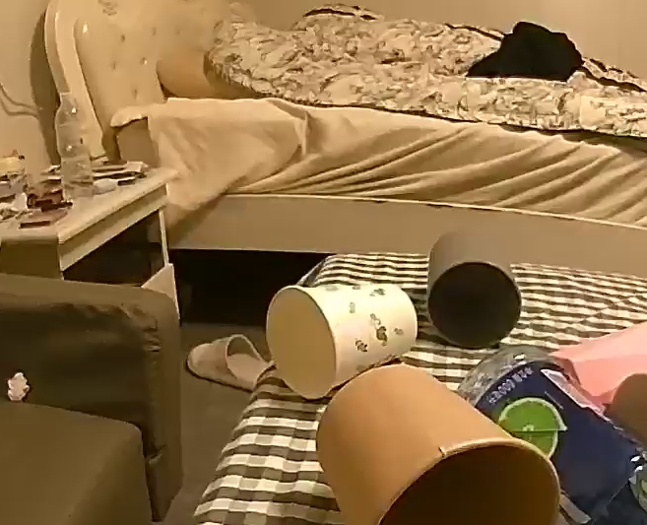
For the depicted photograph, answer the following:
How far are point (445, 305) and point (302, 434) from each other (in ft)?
0.535

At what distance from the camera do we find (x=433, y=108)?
4.562 feet

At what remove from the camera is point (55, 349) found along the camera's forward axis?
29.02 inches

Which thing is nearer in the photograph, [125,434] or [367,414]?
[367,414]

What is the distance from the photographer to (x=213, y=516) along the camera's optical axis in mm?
278

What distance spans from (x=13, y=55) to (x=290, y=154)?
718 mm

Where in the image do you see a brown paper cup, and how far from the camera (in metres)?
(439, 490), 0.273 metres

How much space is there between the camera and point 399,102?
143.0 centimetres

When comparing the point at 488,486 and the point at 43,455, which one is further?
the point at 43,455

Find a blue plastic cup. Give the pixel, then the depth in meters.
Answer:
[586, 479], 0.221 meters

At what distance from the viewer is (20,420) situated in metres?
0.701

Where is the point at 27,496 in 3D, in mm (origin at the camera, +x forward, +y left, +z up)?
(571, 330, -238)

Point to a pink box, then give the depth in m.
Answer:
(626, 352), 0.325 m

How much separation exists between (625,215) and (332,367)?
1164 mm

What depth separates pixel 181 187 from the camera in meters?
1.423

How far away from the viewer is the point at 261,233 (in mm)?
1434

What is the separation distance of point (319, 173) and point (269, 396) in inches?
41.44

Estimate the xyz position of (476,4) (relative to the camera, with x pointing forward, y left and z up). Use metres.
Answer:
(2.536, -0.658, 1.207)

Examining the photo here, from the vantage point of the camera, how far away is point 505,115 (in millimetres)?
1336

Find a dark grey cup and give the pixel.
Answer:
[474,291]

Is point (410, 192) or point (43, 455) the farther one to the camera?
point (410, 192)

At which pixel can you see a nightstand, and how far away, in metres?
(53,222), 0.970 metres
